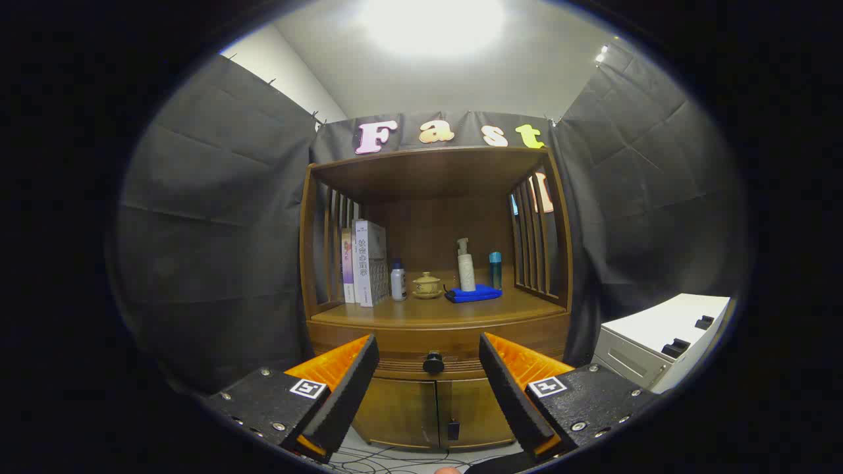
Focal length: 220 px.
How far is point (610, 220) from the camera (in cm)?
85.3
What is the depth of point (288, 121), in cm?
101.0
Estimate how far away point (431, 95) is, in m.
2.051
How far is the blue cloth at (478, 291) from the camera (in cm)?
60.2
